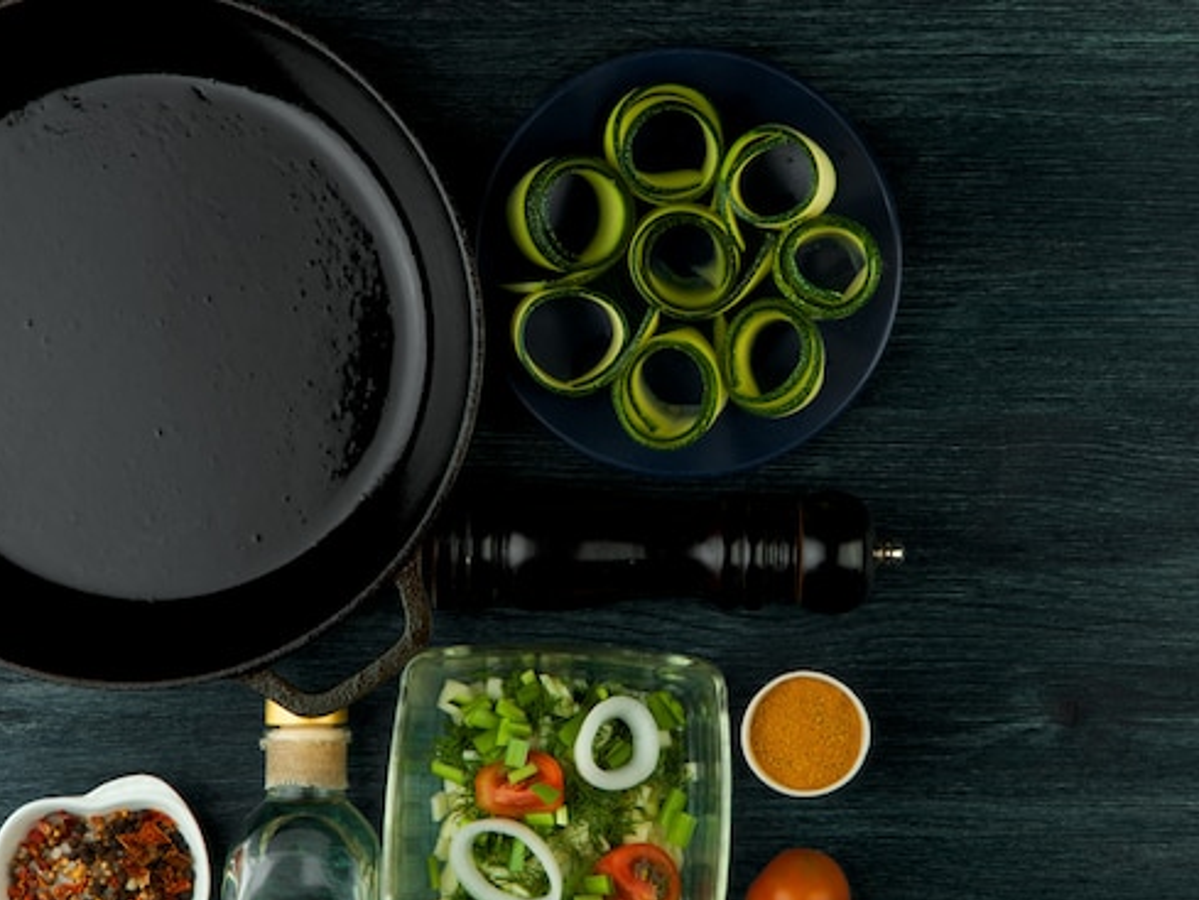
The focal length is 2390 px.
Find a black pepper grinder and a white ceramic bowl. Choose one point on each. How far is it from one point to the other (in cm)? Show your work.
Black pepper grinder: pixel (655, 550), depth ≈ 102.6 cm
White ceramic bowl: pixel (84, 808), depth ≈ 106.0 cm
Gap in the image plane ≈ 27.8 cm
Depth gap = 106.0 - 102.6 = 3.4 cm
Total distance = √(gap in the image plane² + depth gap²) = √(27.8² + 3.4²) = 28.0 cm
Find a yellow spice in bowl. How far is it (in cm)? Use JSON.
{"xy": [805, 734], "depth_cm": 105.7}
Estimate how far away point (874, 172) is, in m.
1.024
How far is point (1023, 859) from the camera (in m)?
1.083
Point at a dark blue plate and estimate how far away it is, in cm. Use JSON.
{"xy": [739, 114], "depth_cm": 103.2}
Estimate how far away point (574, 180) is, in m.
1.003
